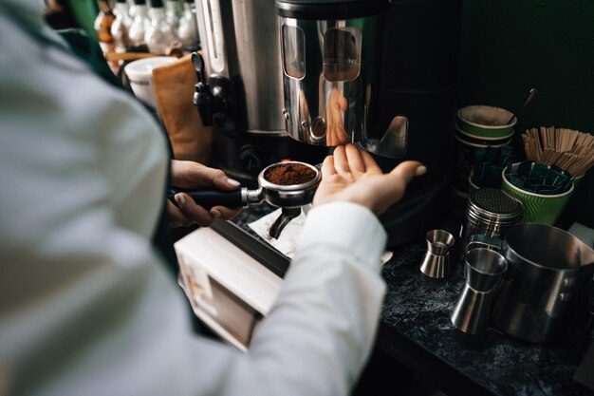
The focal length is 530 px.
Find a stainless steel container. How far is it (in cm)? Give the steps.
Pixel: (489, 216)
Endpoints: (459, 246), (511, 197)
Span in pixels = √((511 - 459)² + (246 - 197)²) = 71 px
True span ≈ 8.7 cm
Distance = focal length × true span / span in pixels = 530 × 8.7 / 71 = 64.9 cm
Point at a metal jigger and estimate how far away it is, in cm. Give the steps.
Pixel: (478, 290)
Endpoints: (466, 331), (490, 249)
Span in pixels = √((490 - 466)² + (331 - 249)²) = 85 px
True span ≈ 9.5 cm
Distance = focal length × true span / span in pixels = 530 × 9.5 / 85 = 59.2 cm
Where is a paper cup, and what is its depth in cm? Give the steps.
Pixel: (538, 202)
Endpoints: (501, 188), (562, 212)
Span in pixels = √((562 - 501)² + (212 - 188)²) = 66 px
True span ≈ 8.2 cm
Distance = focal length × true span / span in pixels = 530 × 8.2 / 66 = 65.8 cm
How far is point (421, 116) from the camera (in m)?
0.64
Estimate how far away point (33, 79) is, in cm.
32.9
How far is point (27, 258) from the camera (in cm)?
31.9
